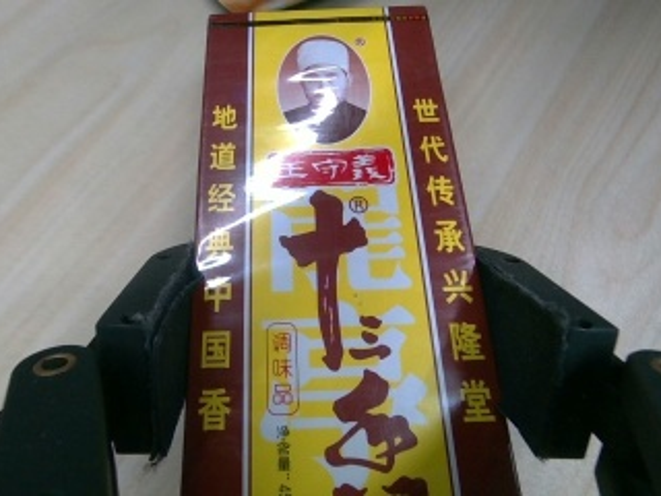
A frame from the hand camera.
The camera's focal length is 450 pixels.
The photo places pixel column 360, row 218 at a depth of 0.096 m.
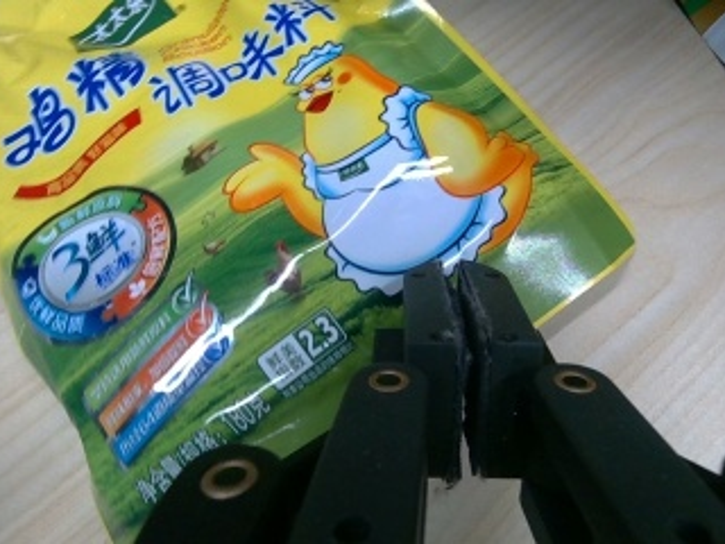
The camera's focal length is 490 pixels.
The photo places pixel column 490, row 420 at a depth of 0.073 m.
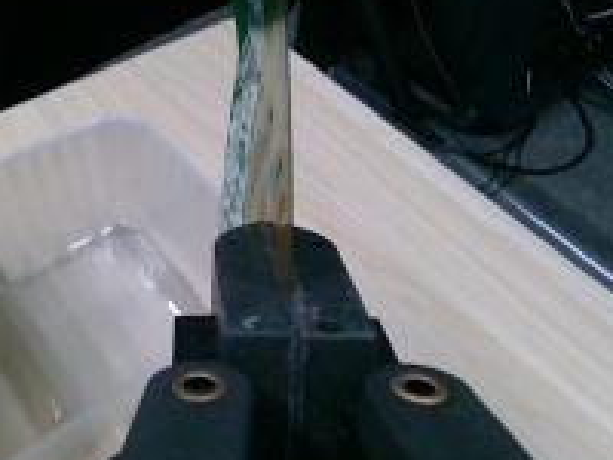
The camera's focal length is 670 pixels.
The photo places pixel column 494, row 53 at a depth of 1.422 m.
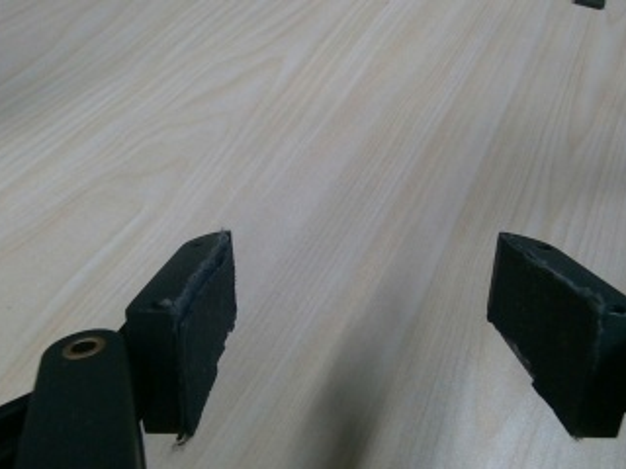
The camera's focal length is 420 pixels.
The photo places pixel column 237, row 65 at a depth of 0.246 m.
